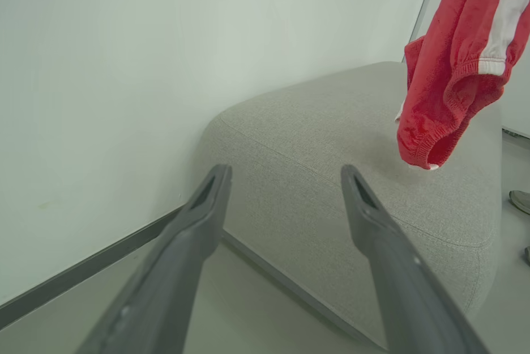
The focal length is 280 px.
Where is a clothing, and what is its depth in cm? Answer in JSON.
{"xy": [464, 56], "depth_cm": 29.8}
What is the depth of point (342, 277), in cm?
45.5
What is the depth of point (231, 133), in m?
0.522
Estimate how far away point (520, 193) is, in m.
1.060
